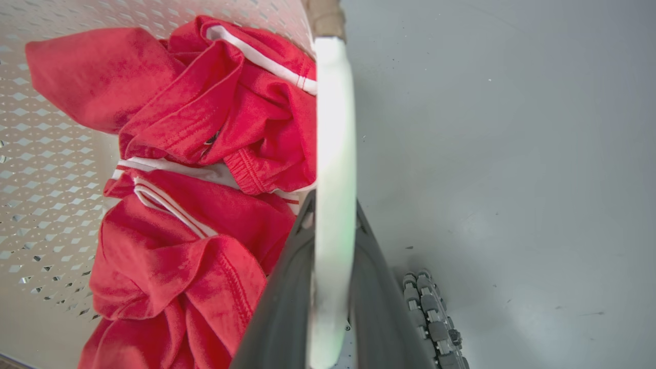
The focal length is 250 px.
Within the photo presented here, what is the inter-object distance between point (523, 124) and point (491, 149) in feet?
0.117

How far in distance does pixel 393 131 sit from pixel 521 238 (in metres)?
0.152

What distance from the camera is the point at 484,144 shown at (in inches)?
8.64

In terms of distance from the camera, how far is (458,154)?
225 mm

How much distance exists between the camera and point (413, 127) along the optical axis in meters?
0.232

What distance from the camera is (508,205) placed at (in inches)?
8.76

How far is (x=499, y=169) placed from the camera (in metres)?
0.219

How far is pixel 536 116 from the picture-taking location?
0.221 metres

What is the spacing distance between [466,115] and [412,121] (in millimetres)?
45

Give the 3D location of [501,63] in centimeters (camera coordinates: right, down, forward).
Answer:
(15.3, -10.3, 21.6)

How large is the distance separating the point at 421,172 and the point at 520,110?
3.93 inches

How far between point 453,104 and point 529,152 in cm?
7.8

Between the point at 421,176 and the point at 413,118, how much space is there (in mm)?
53

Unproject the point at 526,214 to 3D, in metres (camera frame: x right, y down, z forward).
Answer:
(0.179, 0.030, 0.221)

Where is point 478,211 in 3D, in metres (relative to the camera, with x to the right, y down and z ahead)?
(0.139, 0.028, 0.228)

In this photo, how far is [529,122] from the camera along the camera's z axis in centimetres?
21.8

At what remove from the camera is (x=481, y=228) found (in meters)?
0.231

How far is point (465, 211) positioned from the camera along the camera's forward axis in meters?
0.231
